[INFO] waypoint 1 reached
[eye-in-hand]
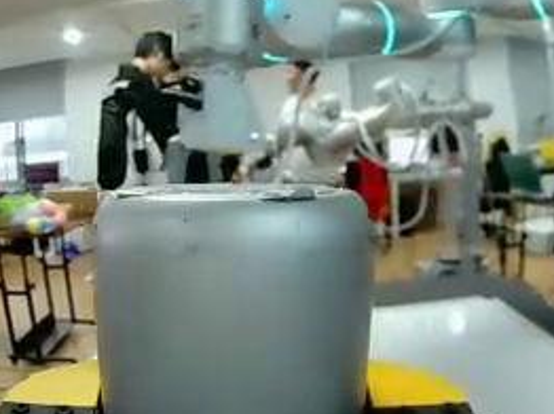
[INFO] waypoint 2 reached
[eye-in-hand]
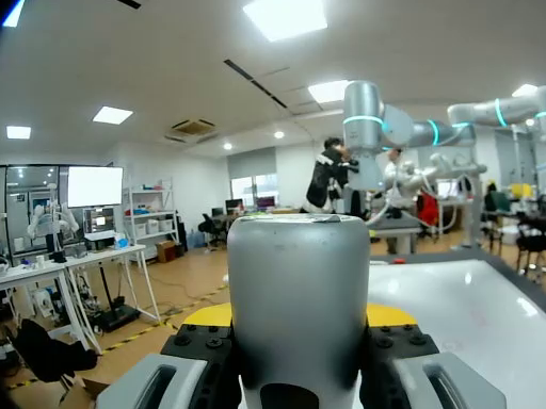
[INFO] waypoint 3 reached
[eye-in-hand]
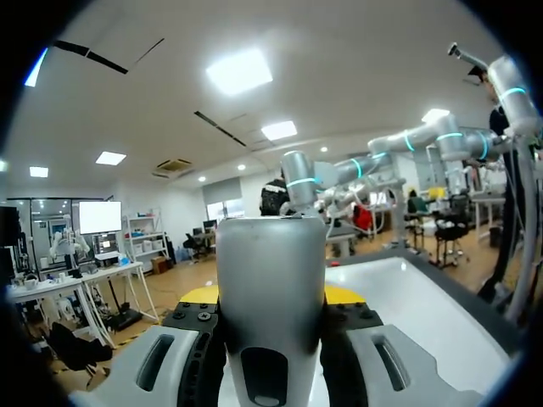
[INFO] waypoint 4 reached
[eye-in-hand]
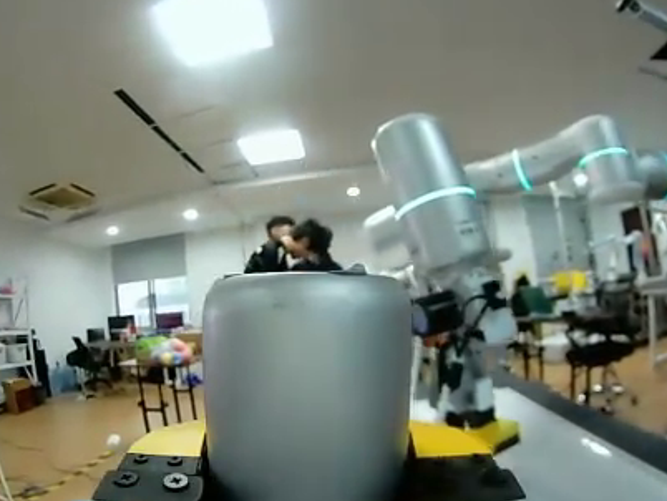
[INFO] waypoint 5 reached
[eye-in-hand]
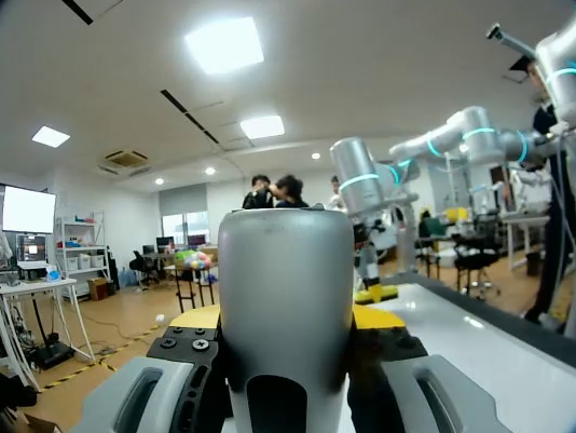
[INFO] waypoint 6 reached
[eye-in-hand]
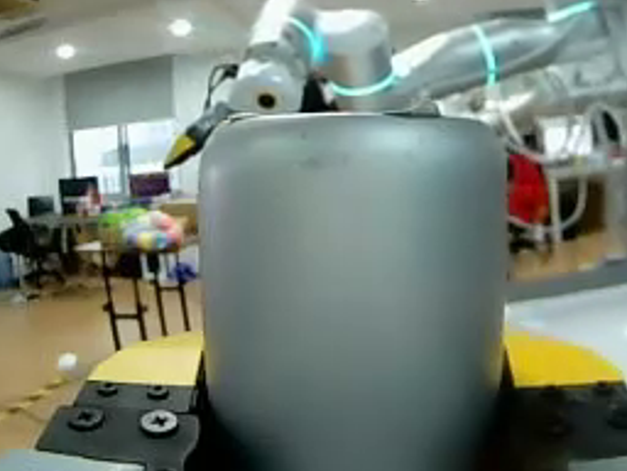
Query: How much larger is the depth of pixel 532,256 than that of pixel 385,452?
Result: ~4.10 metres
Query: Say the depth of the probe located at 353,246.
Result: ~0.07 metres
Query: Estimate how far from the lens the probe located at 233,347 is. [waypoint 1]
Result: ~0.07 metres
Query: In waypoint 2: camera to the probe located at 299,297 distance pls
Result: ~0.06 metres
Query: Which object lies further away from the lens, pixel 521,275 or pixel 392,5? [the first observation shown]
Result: pixel 521,275
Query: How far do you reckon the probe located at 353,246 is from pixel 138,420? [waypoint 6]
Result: ~0.04 metres
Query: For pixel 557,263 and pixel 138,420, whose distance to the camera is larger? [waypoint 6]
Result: pixel 557,263
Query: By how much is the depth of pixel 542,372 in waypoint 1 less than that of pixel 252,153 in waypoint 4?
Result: 3.06 metres
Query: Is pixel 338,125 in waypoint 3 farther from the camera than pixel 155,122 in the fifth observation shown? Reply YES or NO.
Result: YES
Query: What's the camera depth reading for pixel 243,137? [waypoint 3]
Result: ~3.35 metres
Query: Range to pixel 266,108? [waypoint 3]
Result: ~2.46 metres
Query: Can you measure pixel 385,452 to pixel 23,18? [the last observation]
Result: ~4.99 metres
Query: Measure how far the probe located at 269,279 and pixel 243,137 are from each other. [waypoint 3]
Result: ~3.66 metres
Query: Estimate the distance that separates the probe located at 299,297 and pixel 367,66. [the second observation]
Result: ~3.12 metres
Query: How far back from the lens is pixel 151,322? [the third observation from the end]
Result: ~4.78 metres
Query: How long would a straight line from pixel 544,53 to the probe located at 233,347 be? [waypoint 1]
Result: ~5.48 metres
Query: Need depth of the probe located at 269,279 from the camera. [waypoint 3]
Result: ~0.06 metres
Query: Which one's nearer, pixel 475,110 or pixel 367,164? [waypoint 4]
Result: pixel 475,110
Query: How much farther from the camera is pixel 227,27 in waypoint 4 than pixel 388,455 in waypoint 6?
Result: 1.57 metres
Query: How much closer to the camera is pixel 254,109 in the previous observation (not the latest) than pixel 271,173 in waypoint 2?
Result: 2.60 metres
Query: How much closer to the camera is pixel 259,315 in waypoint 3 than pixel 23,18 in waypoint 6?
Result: 3.80 metres
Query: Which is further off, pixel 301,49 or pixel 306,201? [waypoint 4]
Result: pixel 306,201
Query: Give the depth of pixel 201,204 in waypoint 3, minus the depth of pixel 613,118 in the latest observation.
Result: 3.80 metres
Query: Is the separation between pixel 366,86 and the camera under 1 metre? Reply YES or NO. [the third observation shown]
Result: NO
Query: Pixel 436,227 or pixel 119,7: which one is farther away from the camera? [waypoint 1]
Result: pixel 436,227
